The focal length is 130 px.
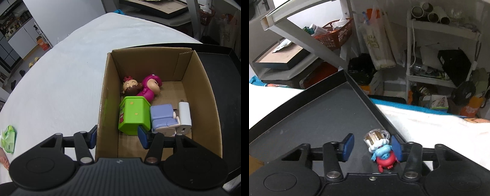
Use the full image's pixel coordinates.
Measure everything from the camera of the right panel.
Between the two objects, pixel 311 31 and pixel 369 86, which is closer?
pixel 311 31

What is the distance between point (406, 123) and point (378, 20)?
0.384 m

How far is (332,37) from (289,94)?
10.06 inches

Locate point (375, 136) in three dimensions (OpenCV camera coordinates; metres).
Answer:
(0.007, 0.051, 0.169)

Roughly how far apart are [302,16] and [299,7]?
2.069 feet

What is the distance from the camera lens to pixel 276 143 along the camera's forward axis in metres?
0.204

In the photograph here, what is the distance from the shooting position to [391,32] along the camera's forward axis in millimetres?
440

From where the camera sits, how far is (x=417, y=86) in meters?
0.684

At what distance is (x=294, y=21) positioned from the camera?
2.209 feet

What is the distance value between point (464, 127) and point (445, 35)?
1.693 feet

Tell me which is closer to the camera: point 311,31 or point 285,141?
point 285,141

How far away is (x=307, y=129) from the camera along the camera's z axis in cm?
21.6

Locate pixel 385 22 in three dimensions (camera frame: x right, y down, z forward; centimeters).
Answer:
(5.5, -27.3, 41.9)

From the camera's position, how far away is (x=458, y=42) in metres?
0.455

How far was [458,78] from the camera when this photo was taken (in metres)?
0.441

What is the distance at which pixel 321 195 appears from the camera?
4.0cm

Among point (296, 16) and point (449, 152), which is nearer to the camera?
point (449, 152)

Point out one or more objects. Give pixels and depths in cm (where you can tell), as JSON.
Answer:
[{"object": "red basket", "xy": [335, 34], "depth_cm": 42.7}, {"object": "clear mug", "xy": [375, 138]}, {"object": "black tray", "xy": [326, 115], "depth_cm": 23.0}]
